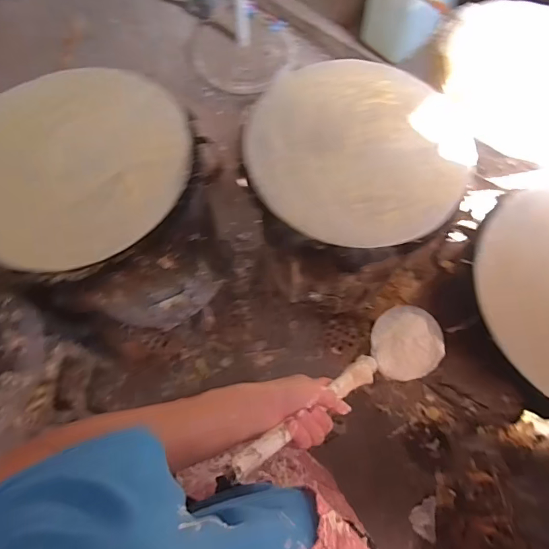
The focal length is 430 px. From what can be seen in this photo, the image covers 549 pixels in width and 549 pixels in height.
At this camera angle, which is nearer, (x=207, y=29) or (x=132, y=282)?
(x=132, y=282)

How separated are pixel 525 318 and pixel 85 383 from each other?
1069 mm

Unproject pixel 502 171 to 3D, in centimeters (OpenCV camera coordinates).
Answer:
(48.6, -22.2, 87.2)

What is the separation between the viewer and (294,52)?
1.845 metres

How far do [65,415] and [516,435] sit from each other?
1.240 metres

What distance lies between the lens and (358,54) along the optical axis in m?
1.728

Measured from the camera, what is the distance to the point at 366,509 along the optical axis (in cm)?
124.3

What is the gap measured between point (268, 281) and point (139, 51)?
1.285 meters

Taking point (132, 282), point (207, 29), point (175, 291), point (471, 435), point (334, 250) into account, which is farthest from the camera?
point (207, 29)

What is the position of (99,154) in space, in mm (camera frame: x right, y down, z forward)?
(-285, -200, 713)

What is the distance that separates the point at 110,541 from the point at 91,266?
0.558 meters

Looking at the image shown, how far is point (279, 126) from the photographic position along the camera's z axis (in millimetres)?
734

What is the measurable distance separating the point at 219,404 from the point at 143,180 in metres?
0.425

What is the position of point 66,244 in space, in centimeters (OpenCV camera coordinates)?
(-31.4, -5.0, 67.4)

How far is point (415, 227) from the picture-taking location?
685 mm

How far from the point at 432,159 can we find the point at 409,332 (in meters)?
0.304

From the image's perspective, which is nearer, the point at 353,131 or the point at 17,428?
the point at 353,131

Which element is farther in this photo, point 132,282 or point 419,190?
point 132,282

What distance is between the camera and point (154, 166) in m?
0.722

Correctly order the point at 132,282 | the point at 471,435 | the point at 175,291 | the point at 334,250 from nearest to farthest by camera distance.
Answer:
the point at 334,250 → the point at 132,282 → the point at 175,291 → the point at 471,435

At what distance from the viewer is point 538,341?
25.28 inches

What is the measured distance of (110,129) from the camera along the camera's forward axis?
0.722 meters

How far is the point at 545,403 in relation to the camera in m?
0.623
